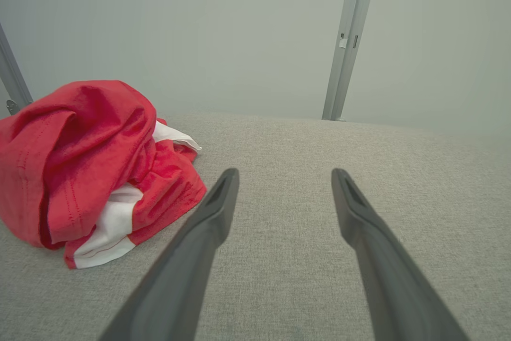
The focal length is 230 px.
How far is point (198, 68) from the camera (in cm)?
68.9
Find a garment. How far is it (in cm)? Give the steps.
Position in the image: (78, 160)
Edges: (39, 99), (136, 245)
Size in the image = sqrt((136 - 39)**2 + (245 - 99)**2) = 175 px
Physical size ~ 13.6 cm
Depth = focal length * physical size / size in the image = 230 * 13.6 / 175 = 17.9 cm
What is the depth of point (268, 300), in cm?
17.9
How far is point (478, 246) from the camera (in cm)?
22.8
